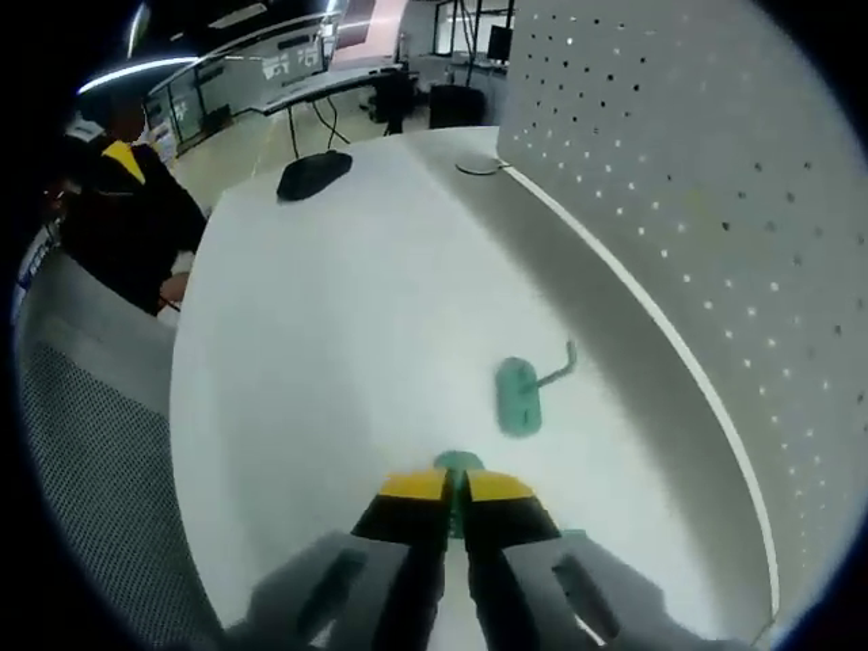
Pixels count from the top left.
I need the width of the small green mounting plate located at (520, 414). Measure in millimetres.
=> 24
